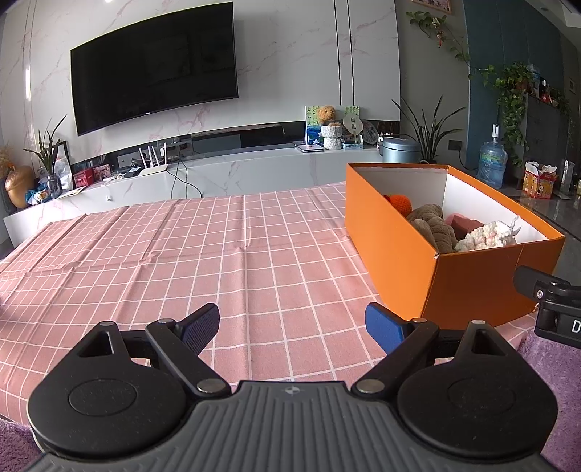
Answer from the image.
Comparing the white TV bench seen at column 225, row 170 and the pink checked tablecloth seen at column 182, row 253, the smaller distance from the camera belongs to the pink checked tablecloth.
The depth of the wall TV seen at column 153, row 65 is 1.26 metres.
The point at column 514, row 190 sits 1.76 metres from the camera.
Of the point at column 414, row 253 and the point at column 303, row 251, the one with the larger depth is the point at column 303, row 251.
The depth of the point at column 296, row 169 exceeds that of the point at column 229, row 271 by 1.21 metres.
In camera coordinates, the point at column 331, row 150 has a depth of 1.64 metres.
